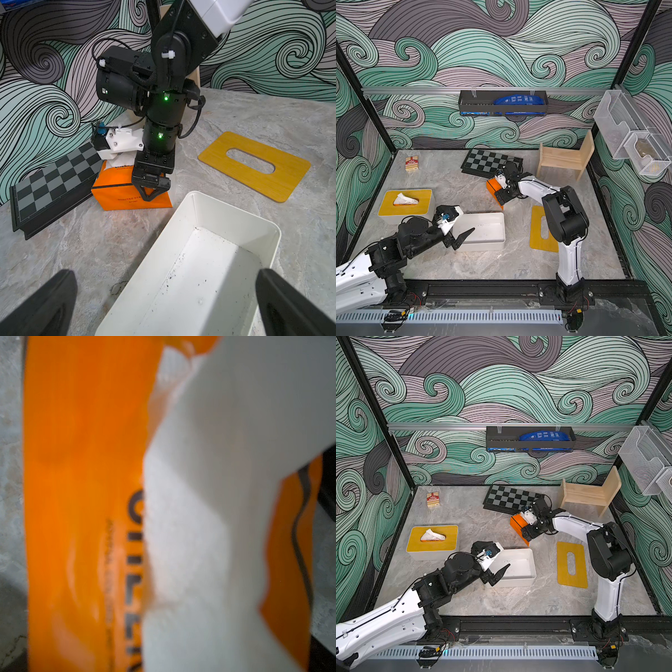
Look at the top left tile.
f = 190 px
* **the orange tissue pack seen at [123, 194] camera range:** 14.7 inches.
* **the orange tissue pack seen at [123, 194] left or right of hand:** Left.
